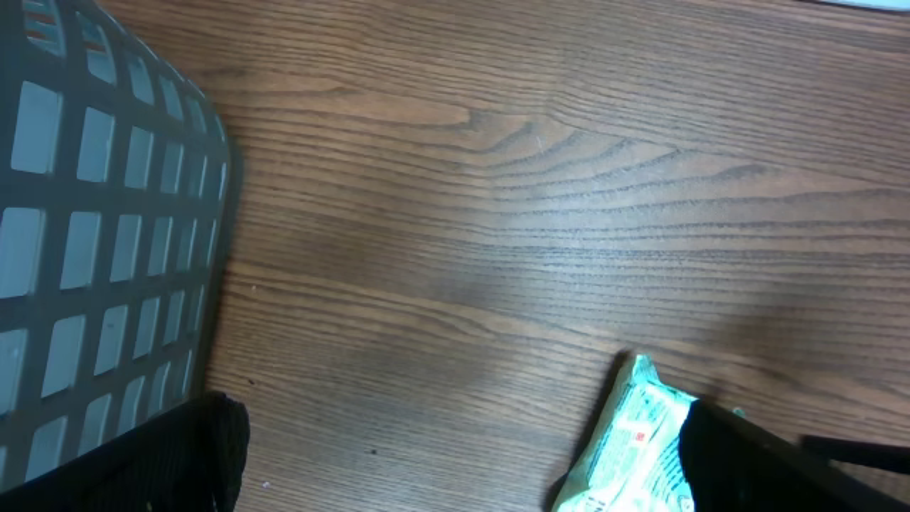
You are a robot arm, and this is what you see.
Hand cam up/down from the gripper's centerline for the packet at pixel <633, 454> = down
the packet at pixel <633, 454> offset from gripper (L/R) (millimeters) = 104 to the right
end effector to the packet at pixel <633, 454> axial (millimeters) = 119
